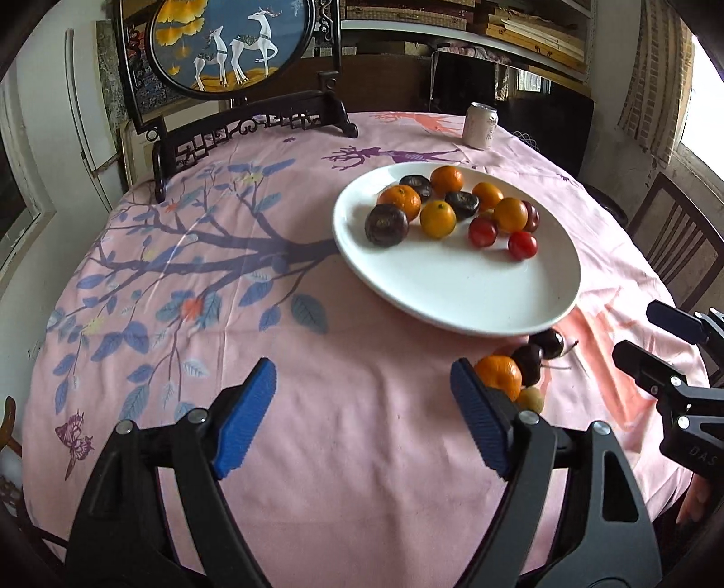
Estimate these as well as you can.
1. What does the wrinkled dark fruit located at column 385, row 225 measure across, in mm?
38 millimeters
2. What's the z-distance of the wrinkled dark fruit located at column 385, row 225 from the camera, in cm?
24.3 centimeters
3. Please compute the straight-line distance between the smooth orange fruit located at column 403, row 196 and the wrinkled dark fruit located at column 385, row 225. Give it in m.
0.040 meters
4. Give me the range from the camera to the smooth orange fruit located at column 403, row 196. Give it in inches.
10.1 inches
